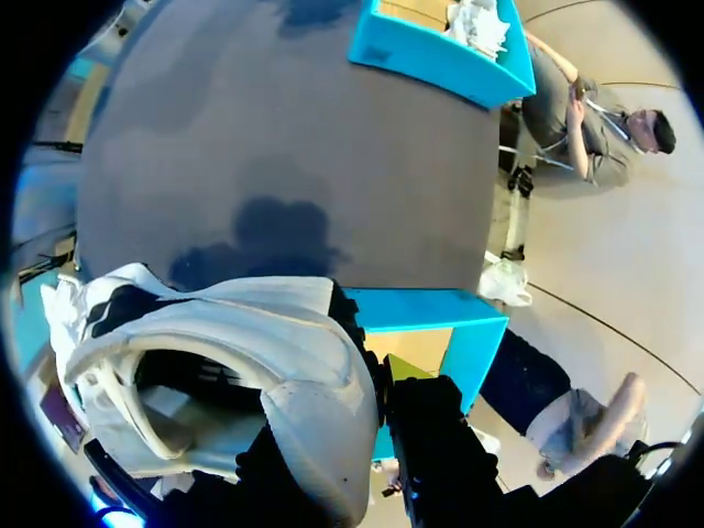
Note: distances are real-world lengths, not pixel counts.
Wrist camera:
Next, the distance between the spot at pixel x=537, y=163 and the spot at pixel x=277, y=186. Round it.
~172 cm
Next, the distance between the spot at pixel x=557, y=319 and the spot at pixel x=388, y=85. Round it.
~151 cm
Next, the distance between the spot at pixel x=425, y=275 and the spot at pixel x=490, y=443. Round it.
~144 cm
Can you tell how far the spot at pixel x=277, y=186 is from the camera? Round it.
~32 cm
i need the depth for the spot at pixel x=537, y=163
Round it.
~119 cm
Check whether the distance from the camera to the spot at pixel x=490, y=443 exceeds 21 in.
yes
